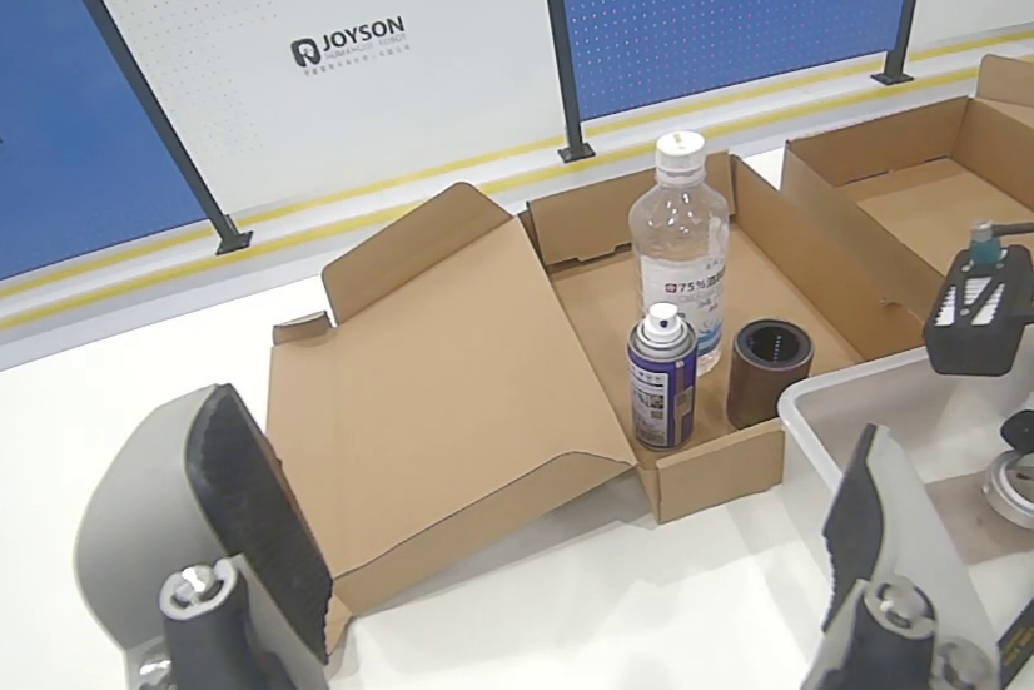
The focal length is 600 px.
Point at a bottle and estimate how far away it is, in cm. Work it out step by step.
Pixel: (679, 223)
Endpoints: (635, 253), (726, 253)
Size in the image = 726 - 635 = 91 px
Actual size ≈ 6.1 cm
Distance from the camera = focal length × actual size / size in the image = 600 × 6.1 / 91 = 40.2 cm
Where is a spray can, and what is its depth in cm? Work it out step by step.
Pixel: (661, 347)
Endpoints: (630, 376), (696, 376)
Size in the image = 696 - 630 = 66 px
Actual size ≈ 4.2 cm
Distance from the camera = focal length × actual size / size in the image = 600 × 4.2 / 66 = 38.2 cm
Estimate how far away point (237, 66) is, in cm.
211.5
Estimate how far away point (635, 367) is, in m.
0.387
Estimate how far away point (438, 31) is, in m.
2.172
